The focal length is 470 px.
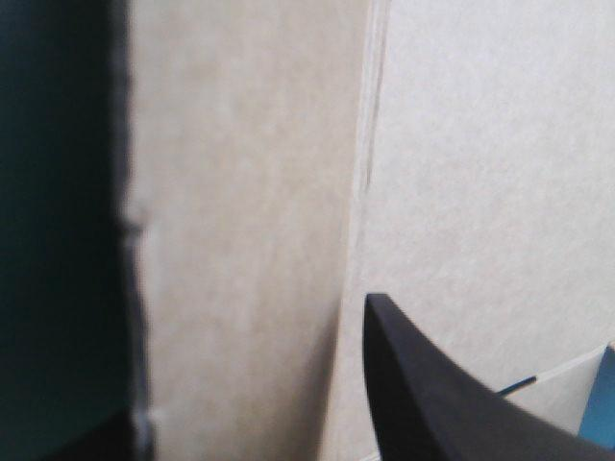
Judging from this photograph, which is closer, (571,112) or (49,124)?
(49,124)

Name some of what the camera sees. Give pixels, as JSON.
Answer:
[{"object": "board", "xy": [241, 192]}]

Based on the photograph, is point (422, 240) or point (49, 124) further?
point (422, 240)

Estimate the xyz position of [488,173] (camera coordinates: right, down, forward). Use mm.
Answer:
(68, -12, 177)

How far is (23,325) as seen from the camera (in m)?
0.11

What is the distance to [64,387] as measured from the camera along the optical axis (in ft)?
0.39

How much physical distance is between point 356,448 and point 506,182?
0.12 meters

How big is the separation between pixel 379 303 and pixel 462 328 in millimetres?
112

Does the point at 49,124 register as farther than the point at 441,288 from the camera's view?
No

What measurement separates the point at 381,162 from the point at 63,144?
9.2 cm

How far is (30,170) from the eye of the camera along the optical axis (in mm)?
100

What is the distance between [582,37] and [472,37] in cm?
5.8

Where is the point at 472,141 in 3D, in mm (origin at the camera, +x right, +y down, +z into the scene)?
(59, -23, 167)

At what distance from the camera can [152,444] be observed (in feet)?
0.20

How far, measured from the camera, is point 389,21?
13.5 centimetres

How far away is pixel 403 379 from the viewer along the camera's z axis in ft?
0.26

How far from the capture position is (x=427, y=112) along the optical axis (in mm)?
153

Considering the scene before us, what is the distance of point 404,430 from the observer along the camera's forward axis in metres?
0.08
